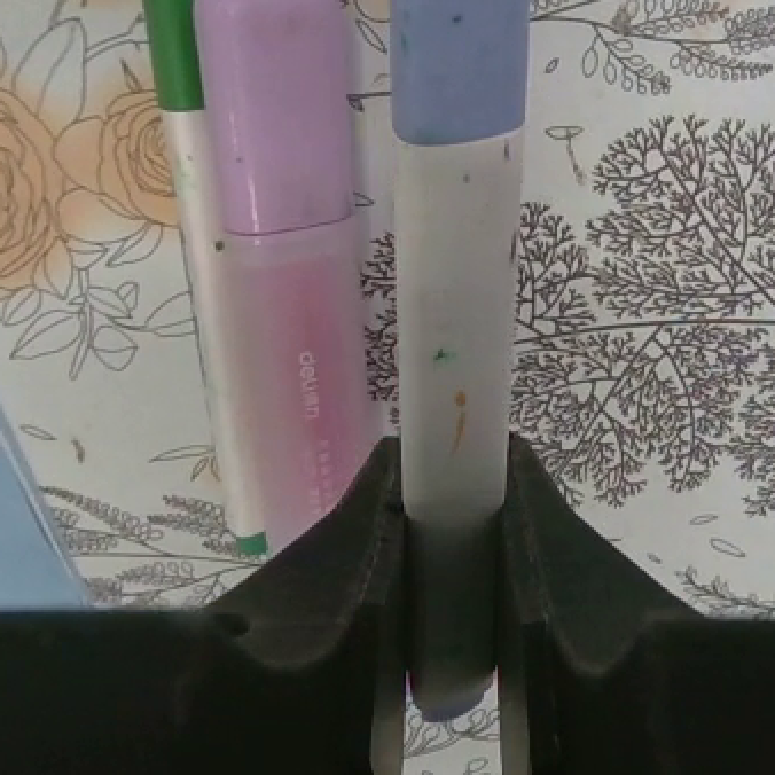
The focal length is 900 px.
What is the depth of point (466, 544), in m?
0.107
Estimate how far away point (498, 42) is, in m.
0.079
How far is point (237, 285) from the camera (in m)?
0.158
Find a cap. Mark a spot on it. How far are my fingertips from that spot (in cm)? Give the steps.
Where the fingertips would meet: at (457, 456), depth ≈ 14.9 cm
Cap: at (269, 30), depth ≈ 13.9 cm
Ahead = object depth − fingertip depth = 13.9 − 14.9 = -1.0 cm
Right of the fingertips ≈ -2.9 cm
Down from the fingertips ≈ -6.7 cm
Total distance = √(ahead² + right² + down²) = √((-1.0)² + (-2.9)² + (-6.7)²) = 7.4 cm
